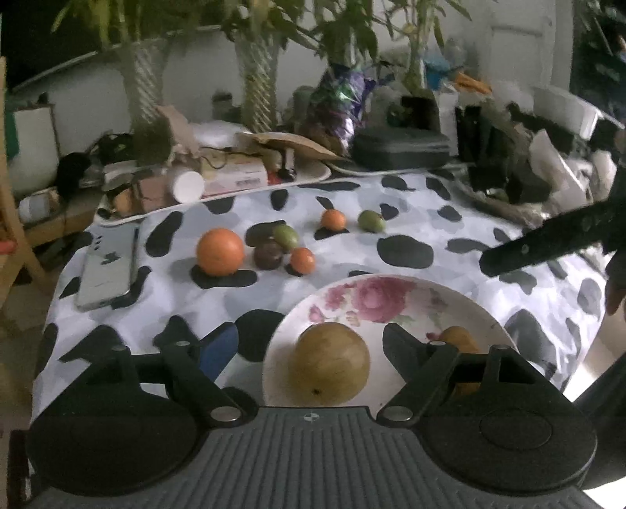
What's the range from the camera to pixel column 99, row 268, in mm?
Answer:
The camera is 299 millimetres from pixel column 99, row 268.
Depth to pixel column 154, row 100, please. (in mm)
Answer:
About 447 millimetres from the camera.
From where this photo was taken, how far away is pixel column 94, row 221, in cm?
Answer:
37.5 centimetres.
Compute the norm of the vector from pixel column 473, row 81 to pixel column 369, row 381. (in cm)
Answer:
I'd say 97.8 centimetres.
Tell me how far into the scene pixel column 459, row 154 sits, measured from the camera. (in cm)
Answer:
64.3 centimetres from the camera.
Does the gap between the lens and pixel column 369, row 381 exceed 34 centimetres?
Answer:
no
